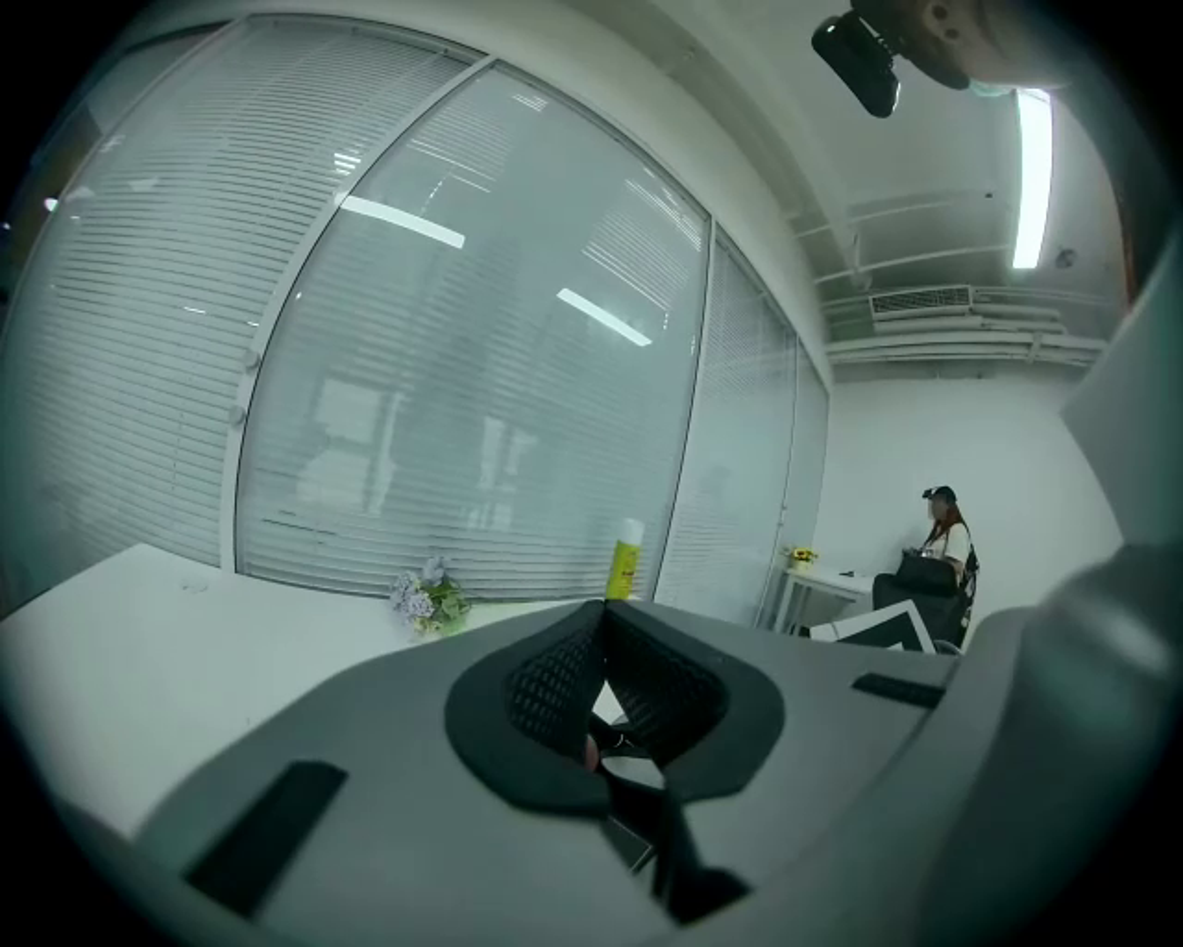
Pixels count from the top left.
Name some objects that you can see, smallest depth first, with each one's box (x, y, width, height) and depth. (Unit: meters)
flower bouquet: [390, 557, 80, 77], 0.397 m
yellow bottle: [604, 518, 41, 81], 0.624 m
white window blind: [656, 239, 141, 386], 1.106 m
white desk: [773, 564, 99, 70], 1.613 m

